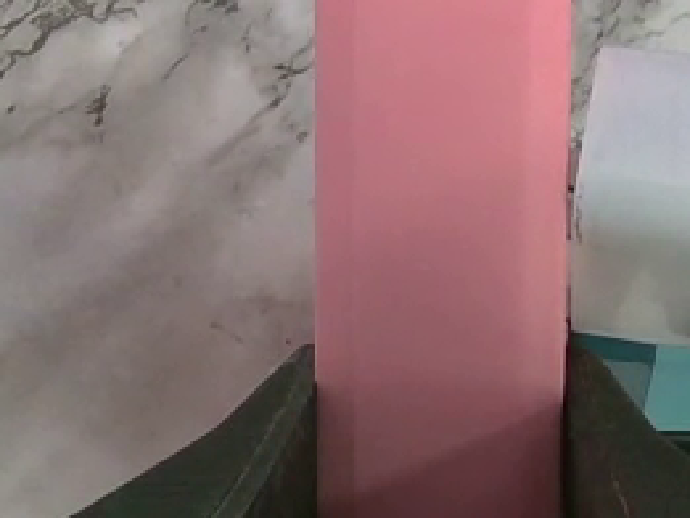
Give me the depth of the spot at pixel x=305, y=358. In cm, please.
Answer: 14.1 cm
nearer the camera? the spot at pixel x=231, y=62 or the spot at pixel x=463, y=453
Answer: the spot at pixel x=463, y=453
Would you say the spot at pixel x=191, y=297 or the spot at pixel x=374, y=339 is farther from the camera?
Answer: the spot at pixel x=191, y=297
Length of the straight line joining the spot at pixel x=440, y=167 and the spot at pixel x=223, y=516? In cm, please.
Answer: 4.8 cm
